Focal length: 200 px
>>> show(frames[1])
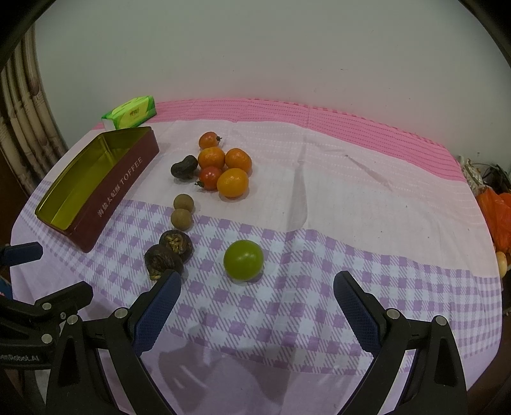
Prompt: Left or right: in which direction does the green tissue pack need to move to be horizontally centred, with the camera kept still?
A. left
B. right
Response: B. right

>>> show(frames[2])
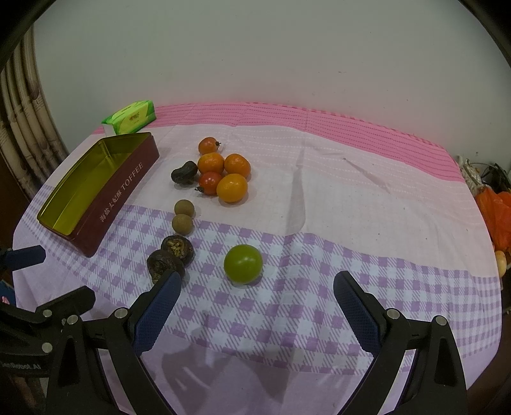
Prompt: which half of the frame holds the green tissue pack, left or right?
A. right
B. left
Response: B. left

